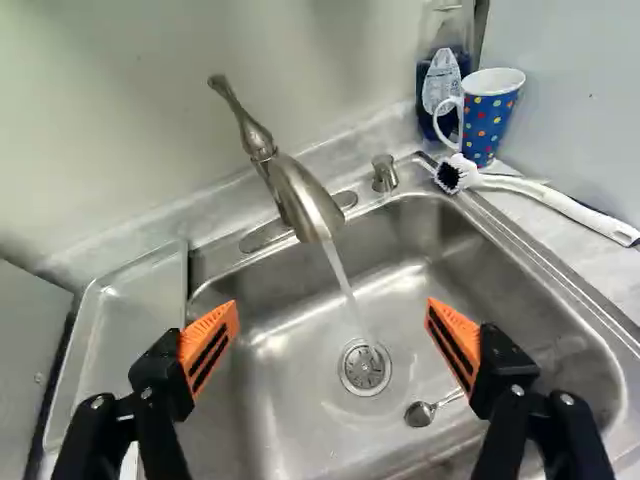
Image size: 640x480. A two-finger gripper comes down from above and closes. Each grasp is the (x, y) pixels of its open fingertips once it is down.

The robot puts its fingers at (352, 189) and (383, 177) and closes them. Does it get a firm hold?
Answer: No

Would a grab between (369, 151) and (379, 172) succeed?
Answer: No

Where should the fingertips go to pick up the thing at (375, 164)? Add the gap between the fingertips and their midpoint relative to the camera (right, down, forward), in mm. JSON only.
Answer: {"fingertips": [[368, 176], [401, 171]], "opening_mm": 64, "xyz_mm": [109, -149, 473]}

